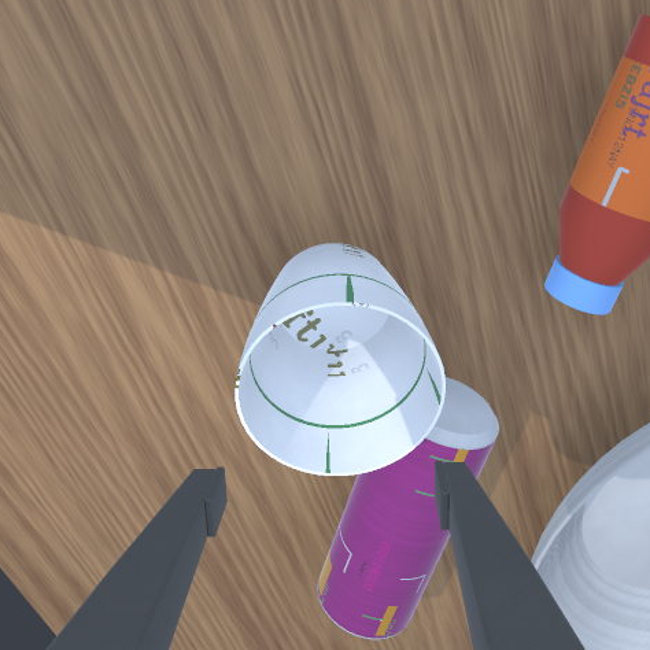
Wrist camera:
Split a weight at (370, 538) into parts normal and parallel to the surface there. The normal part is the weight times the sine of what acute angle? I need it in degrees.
~49 degrees.
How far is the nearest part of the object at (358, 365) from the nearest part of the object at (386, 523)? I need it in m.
~0.012 metres.
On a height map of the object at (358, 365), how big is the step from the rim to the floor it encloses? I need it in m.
~0.073 metres.
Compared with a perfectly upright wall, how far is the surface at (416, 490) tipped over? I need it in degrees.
~73 degrees.
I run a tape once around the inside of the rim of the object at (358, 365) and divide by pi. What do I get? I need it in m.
~0.073 metres.
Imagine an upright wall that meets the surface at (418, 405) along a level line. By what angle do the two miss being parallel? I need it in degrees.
~5 degrees.
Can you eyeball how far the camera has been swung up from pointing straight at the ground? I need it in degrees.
~29 degrees.
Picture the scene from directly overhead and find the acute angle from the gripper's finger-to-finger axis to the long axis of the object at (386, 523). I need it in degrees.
~72 degrees.
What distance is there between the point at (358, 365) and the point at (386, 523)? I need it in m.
~0.073 metres.
